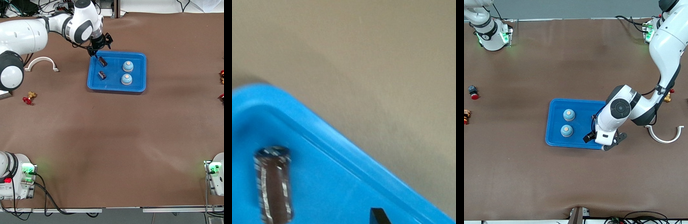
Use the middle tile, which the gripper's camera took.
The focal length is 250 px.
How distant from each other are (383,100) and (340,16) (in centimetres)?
8.0

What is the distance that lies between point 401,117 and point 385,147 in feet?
0.106

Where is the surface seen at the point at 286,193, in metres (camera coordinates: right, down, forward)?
(-0.043, 0.061, 0.181)

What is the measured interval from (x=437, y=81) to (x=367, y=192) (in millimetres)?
122

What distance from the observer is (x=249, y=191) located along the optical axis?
210 mm

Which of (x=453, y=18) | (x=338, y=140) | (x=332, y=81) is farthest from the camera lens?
(x=453, y=18)

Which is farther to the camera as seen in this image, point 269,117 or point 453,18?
point 453,18

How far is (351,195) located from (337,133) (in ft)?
0.261

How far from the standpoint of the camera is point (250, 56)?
194mm

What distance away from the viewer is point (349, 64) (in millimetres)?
217

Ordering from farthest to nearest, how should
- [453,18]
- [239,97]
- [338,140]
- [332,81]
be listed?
[453,18] > [332,81] > [338,140] > [239,97]

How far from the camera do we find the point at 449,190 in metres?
0.268

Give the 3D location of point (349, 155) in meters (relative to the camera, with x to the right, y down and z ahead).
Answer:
(0.004, 0.034, 0.198)

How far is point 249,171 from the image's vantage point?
207 millimetres

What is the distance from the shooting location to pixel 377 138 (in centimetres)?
23.6

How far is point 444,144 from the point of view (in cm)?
25.6

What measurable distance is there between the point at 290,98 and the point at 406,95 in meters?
0.111

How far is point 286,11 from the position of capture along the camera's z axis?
0.644 ft

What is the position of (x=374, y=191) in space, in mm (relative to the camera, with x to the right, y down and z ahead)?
(29, 77, 244)

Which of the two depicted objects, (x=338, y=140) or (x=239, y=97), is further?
(x=338, y=140)

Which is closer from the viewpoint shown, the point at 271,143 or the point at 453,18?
the point at 271,143

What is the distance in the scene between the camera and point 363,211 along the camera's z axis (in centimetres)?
24.5

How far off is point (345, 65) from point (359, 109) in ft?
0.132
